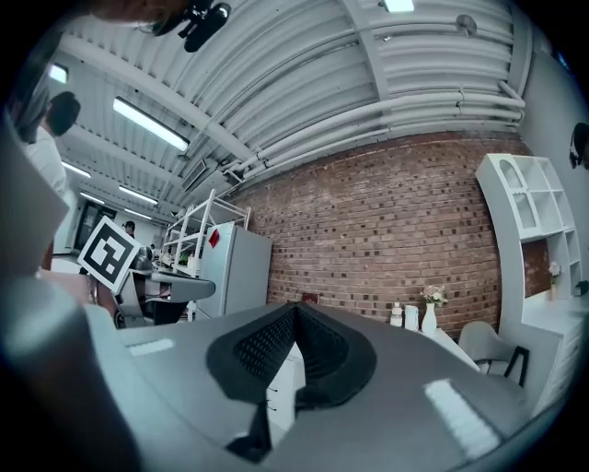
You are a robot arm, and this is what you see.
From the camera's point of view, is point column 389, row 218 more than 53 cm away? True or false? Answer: true
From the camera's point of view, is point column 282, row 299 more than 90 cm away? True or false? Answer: true
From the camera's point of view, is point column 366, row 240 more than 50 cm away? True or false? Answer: true
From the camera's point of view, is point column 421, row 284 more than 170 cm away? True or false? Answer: false
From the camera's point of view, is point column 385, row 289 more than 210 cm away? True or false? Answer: false
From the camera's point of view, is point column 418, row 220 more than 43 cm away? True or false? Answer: true
